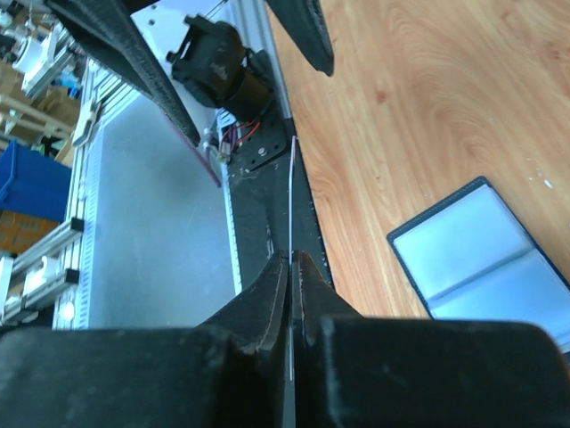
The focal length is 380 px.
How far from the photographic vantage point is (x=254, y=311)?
0.277ft

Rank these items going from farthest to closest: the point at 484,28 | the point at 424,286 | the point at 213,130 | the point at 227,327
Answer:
the point at 213,130 → the point at 484,28 → the point at 424,286 → the point at 227,327

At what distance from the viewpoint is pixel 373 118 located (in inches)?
17.04

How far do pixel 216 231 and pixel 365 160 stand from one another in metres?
0.23

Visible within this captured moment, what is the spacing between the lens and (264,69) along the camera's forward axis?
0.57 m

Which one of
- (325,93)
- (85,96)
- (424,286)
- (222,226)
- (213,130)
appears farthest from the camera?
(85,96)

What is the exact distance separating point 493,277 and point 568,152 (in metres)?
0.12

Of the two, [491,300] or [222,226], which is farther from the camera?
[222,226]

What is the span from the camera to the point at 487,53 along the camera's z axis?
372mm

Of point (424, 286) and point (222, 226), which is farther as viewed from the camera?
point (222, 226)

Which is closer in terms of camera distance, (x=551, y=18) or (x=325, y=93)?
(x=551, y=18)

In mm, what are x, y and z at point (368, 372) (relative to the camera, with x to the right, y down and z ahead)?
(7, 13, 31)

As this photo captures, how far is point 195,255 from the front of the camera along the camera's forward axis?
0.54 meters

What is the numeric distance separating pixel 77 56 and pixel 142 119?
659 mm

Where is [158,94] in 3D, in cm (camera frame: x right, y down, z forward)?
(-4.5, -4.3, 13.7)

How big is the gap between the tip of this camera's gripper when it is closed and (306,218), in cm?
29.6

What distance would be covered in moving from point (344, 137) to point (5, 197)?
2.70m

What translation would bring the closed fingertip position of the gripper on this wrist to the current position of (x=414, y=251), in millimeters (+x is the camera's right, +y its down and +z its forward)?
(123, 17, 200)

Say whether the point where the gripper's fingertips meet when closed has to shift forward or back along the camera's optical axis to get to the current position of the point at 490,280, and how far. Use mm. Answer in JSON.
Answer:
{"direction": "forward", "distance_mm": 154}

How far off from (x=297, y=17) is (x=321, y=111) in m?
0.34

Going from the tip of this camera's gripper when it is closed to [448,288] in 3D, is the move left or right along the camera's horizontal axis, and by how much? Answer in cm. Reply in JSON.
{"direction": "right", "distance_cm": 14.3}

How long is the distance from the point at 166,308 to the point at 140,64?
1.530 ft

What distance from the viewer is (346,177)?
429 mm

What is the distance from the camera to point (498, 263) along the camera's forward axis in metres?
0.30

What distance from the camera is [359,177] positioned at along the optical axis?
419mm

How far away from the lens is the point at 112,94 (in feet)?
2.95

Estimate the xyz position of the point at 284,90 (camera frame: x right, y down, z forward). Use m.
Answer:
(0.000, -0.175, 0.540)
